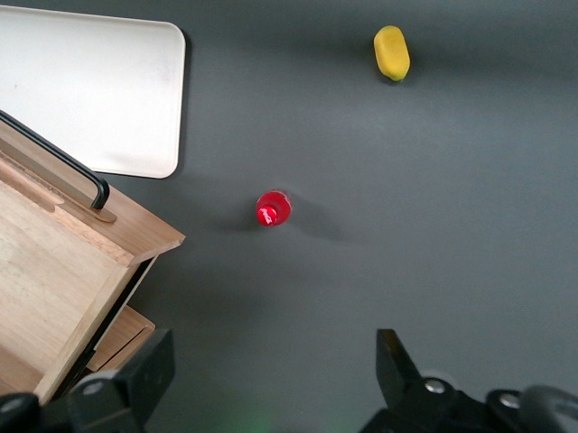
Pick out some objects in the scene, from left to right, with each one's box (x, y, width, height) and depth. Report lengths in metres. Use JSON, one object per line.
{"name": "white tray", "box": [0, 6, 185, 172], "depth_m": 0.625}
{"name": "wooden drawer box", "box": [0, 113, 184, 289], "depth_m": 0.429}
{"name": "red bottle", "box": [256, 190, 36, 36], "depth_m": 0.471}
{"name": "yellow object", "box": [374, 25, 36, 56], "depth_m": 0.564}

